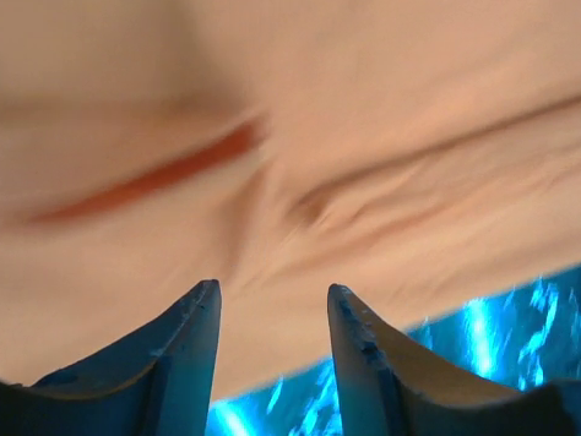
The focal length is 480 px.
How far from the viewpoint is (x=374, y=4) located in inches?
7.67

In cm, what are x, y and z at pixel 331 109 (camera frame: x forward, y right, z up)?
(21.0, 1.8, 4.7)

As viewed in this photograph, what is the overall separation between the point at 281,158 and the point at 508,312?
187 millimetres

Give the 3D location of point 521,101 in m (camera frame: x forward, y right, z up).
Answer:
(0.231, 0.110, 0.056)

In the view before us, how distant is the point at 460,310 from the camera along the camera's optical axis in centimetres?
29.0

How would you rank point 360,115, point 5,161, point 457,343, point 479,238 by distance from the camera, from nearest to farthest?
point 5,161
point 360,115
point 479,238
point 457,343

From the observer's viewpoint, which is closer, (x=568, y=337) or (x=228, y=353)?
(x=228, y=353)

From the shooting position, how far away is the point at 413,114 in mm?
221

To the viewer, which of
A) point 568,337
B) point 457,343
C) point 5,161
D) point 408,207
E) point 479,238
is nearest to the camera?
point 5,161

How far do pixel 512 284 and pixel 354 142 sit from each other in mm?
139

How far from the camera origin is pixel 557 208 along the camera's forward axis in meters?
0.265

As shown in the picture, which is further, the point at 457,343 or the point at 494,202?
the point at 457,343

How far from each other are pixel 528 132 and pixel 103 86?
0.197 metres

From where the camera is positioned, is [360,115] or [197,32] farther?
[360,115]

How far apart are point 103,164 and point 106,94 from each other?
0.092 feet

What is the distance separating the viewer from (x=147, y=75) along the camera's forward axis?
186mm

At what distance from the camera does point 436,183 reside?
23.6 centimetres

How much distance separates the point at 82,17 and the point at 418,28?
0.436 ft

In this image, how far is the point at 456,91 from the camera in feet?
0.725

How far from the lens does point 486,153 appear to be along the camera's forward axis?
236mm

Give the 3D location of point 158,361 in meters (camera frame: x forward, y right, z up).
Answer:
(0.083, -0.023, -0.026)

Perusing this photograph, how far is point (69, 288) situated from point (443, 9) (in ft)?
0.659

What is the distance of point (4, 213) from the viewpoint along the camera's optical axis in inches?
7.38
